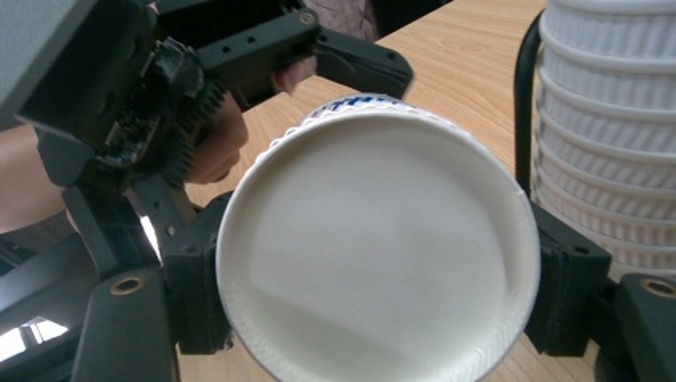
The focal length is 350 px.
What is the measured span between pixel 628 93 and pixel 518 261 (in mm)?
71

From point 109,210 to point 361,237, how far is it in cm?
9.9

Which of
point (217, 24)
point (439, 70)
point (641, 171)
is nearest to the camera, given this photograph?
point (641, 171)

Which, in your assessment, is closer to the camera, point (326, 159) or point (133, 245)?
point (326, 159)

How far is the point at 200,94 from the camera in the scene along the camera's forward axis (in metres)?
0.12

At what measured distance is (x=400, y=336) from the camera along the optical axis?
6.9 centimetres

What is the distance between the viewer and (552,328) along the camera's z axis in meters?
0.07

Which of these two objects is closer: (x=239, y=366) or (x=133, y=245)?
(x=133, y=245)

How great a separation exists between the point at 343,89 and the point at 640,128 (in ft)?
1.20

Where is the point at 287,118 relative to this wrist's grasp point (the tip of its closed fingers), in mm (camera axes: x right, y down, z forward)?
(-71, -98, 327)

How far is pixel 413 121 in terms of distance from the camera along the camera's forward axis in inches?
2.36

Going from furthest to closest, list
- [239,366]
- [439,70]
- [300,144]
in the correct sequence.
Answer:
[439,70], [239,366], [300,144]

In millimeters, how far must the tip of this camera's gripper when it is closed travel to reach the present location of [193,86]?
73

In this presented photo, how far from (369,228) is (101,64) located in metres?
0.08

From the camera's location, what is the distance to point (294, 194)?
0.06 m

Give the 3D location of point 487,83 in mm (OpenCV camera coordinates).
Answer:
(149, -106, 343)

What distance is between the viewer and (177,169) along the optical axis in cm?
12.4

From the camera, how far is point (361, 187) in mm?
63

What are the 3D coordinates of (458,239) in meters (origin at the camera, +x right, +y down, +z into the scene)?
(0.023, 0.009, 0.065)

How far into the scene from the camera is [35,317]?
350 millimetres

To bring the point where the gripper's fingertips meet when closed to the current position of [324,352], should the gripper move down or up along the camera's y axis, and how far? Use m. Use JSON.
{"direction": "down", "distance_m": 0.026}

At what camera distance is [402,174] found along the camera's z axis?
0.207 feet

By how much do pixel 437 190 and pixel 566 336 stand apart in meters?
0.04

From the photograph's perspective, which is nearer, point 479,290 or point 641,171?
point 479,290

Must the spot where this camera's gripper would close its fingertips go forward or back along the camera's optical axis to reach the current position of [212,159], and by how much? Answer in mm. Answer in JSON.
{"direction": "forward", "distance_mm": 53}

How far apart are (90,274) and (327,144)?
388 mm

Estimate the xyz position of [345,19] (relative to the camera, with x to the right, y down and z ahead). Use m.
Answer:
(0.028, -0.597, 1.206)
